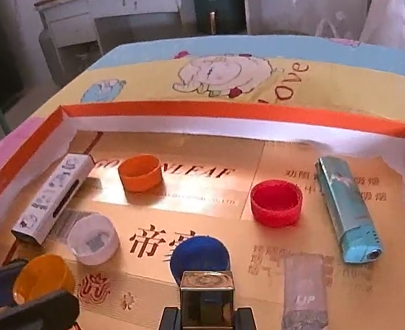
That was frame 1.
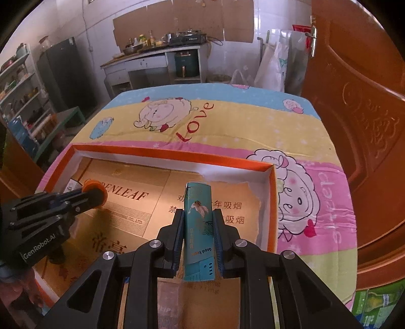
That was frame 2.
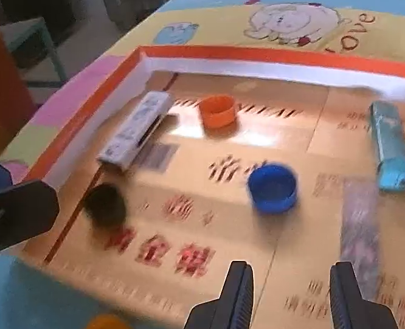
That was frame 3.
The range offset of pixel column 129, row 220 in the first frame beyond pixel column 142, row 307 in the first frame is 4.7 cm.
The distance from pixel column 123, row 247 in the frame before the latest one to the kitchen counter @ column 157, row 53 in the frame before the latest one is 161.0 cm.
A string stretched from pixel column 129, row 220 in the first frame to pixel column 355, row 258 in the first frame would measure 13.7 cm.
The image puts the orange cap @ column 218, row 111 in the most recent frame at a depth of 29.8 cm.
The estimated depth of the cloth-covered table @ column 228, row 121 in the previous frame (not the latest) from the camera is 23.8 cm.
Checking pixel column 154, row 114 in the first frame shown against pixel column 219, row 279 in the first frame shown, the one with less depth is pixel column 219, row 279 in the first frame shown.
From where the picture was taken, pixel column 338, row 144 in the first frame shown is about 23.8 cm away.
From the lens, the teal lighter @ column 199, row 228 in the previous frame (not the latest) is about 11.1 cm away.
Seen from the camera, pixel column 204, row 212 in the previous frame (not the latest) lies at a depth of 11.8 cm.
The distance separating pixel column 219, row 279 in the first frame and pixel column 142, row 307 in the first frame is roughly 7.5 cm.
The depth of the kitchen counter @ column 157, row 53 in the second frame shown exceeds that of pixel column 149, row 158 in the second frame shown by 95.2 cm.
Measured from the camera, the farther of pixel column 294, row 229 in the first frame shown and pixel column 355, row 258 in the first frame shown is pixel column 294, row 229 in the first frame shown.
